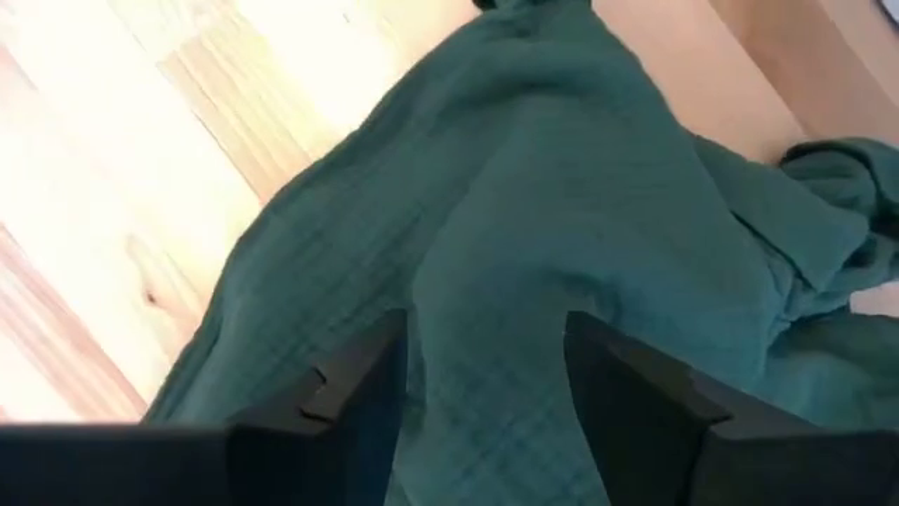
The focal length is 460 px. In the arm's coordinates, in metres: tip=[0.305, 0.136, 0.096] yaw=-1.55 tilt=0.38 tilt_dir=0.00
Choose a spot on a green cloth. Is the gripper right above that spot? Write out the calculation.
Green cloth: at (492, 281)
Going straight down, the gripper lands at: (481, 314)
Gap right in the image ≈ 0.004 m
Gap up in the image ≈ 0.011 m
Image right, in the arm's axes = (cos(yaw), sin(yaw)) = (cos(-1.55), sin(-1.55)) = (0.021, -1.000)
Image up, in the arm's axes = (-sin(yaw), cos(yaw)) = (1.000, 0.021)
Move = gap right × image right + gap up × image up = 0.004 × (0.021, -1.000) + 0.011 × (1.000, 0.021) = (0.011, -0.004) m
New position = tip + move = (0.305, 0.136) + (0.011, -0.004) = (0.316, 0.132) m
Length of the move = √(0.011² + (-0.004)²) = 0.012 m
Lined up (within 0.02 m)? 0.012 < 0.02, so yes
